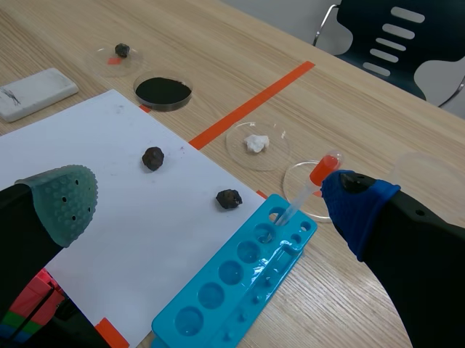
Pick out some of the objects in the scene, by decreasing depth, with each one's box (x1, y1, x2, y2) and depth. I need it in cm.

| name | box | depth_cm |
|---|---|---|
| black chair | [313, 0, 465, 100] | 102.5 |
| clear petri dish | [86, 45, 143, 77] | 47.4 |
| dark rock | [115, 44, 130, 58] | 47.4 |
| black powder dish | [134, 71, 193, 112] | 43.9 |
| clear petri dish | [387, 152, 465, 227] | 39.8 |
| clear petri dish | [226, 122, 290, 171] | 39.6 |
| white eraser block | [0, 68, 78, 123] | 37.6 |
| clear petri dish | [283, 160, 331, 223] | 37.4 |
| dark rock | [142, 147, 164, 171] | 34.1 |
| white paper sheet | [0, 91, 263, 347] | 32.0 |
| dark rock | [216, 189, 243, 209] | 31.8 |
| blue test tube rack | [152, 194, 317, 348] | 19.8 |

